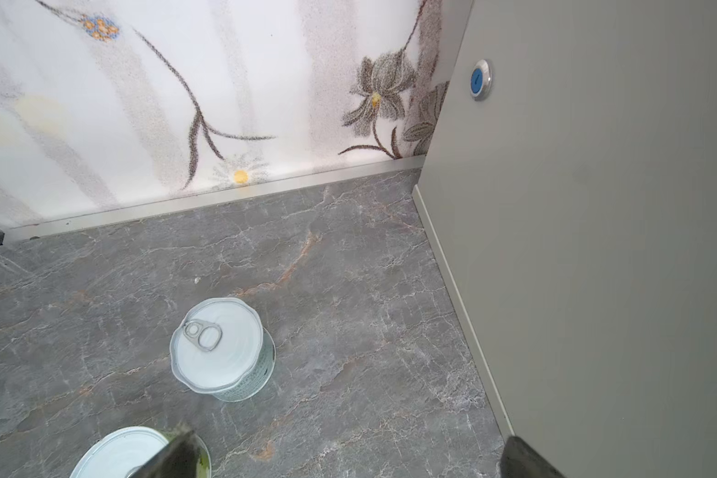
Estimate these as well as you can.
The axial distance from the jaws to the blue button at <476, 73> is 21.0 centimeters.
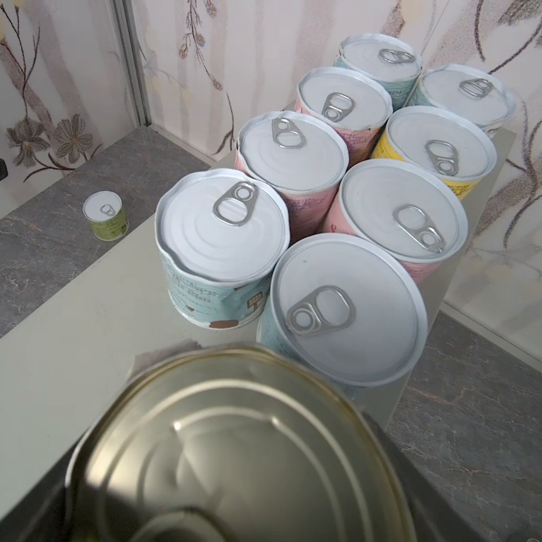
The axial distance from the jaws to the blue-labelled can at <222, 226> is 9.7 centimeters.
